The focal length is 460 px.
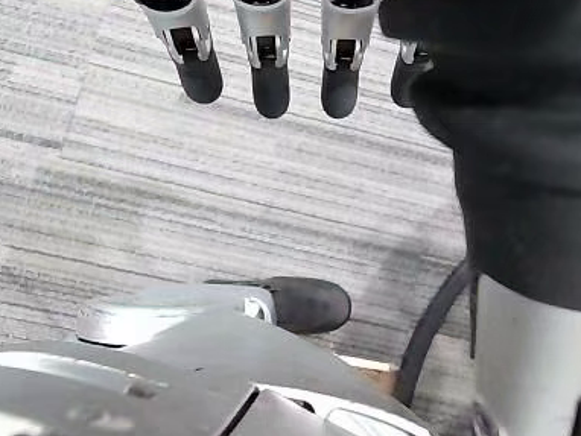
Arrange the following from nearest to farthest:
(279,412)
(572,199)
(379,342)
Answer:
(572,199) → (279,412) → (379,342)

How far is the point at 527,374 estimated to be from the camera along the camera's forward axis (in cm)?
7.3

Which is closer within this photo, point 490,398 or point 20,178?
point 490,398

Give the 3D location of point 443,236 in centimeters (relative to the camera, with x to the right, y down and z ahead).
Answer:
(18.9, 2.3, 55.6)

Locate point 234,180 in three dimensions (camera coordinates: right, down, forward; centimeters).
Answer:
(-6.6, -4.6, 56.1)

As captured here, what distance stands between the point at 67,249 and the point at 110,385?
498mm

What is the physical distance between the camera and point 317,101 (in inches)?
22.82

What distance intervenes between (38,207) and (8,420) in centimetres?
53.6

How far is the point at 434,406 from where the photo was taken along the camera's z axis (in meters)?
0.522

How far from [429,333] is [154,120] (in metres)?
0.417

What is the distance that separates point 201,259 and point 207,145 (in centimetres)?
13.9

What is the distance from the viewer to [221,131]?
57.1 centimetres

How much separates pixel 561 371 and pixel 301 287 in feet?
1.506

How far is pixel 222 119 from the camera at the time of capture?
57.4 cm

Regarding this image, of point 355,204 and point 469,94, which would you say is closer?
point 469,94

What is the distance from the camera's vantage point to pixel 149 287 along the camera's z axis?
21.13 inches

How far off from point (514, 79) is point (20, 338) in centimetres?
60.2

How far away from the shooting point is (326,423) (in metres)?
0.111

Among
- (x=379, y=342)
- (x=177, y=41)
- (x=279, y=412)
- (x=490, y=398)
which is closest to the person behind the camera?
(x=490, y=398)

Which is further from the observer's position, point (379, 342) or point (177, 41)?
point (379, 342)

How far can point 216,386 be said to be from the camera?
0.113 metres

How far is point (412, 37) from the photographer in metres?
0.065

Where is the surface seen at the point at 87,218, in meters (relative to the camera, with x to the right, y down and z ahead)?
(-0.236, 0.000, 0.554)
